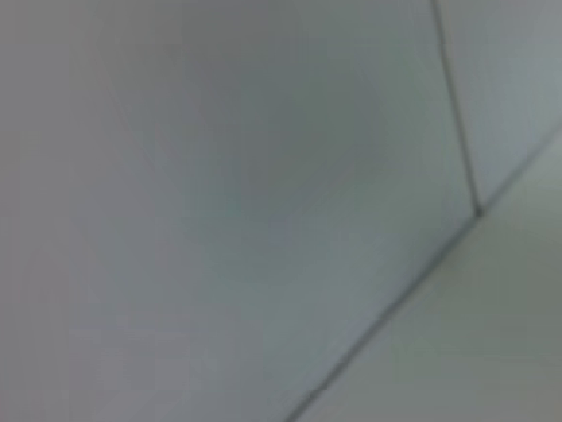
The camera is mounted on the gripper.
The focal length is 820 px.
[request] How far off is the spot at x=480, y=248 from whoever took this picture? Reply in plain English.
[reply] The depth of the spot at x=480, y=248 is 47.6 cm.
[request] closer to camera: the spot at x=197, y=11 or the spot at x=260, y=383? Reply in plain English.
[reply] Of the spot at x=260, y=383 and the spot at x=197, y=11, the one nearer the lens is the spot at x=197, y=11.
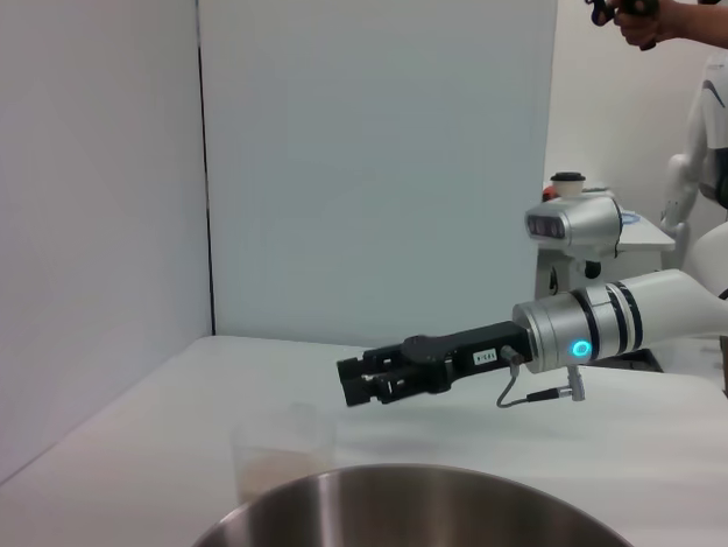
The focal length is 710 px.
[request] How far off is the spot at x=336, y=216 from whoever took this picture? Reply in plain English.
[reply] The depth of the spot at x=336, y=216 is 85.9 cm.
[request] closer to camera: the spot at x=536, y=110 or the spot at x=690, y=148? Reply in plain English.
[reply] Of the spot at x=690, y=148 and the spot at x=536, y=110, the one nearer the lens is the spot at x=536, y=110.
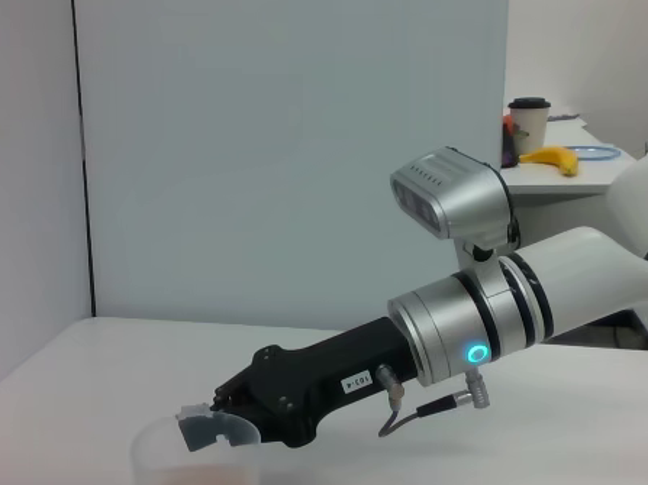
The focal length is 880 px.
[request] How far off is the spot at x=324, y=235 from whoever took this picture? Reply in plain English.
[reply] The depth of the spot at x=324, y=235 is 85.6 cm.
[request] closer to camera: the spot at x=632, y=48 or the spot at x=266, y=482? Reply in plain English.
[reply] Of the spot at x=266, y=482 and the spot at x=632, y=48, the one nearer the lens is the spot at x=266, y=482.
